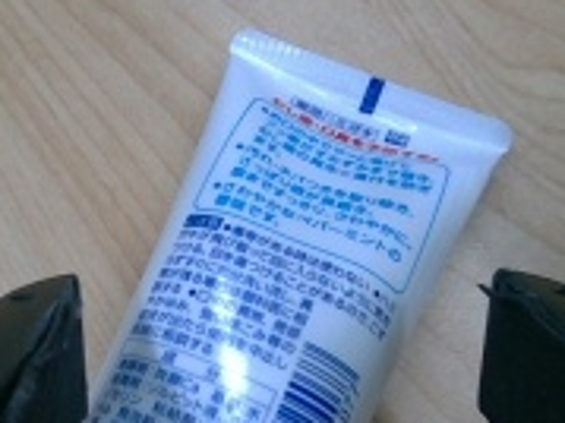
In terms of distance to the camera, which is greater: pixel <165, 93> or pixel <209, 351>?
Answer:
pixel <165, 93>
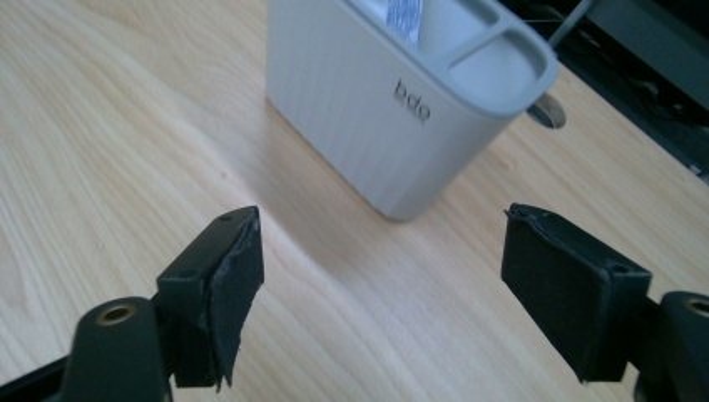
In terms of distance to the camera, which is greater: pixel <271, 131> or pixel <626, 221>?
Answer:
pixel <626, 221>
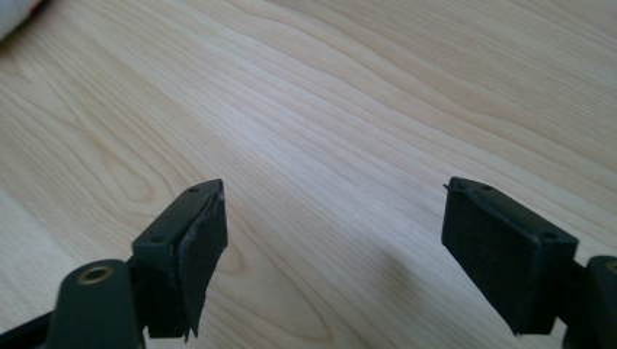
In terms of distance to the camera, which is greater: pixel <186, 294> or pixel <83, 76>?
Answer:
pixel <83, 76>
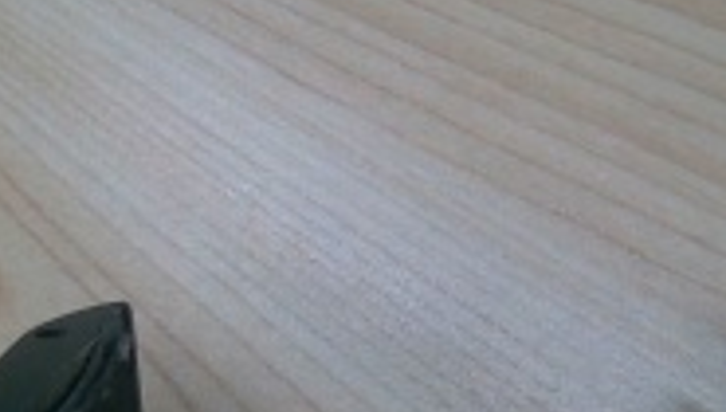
In terms of distance to the camera, which is greater: pixel <162, 394> or pixel <13, 96>?
Answer:
pixel <13, 96>
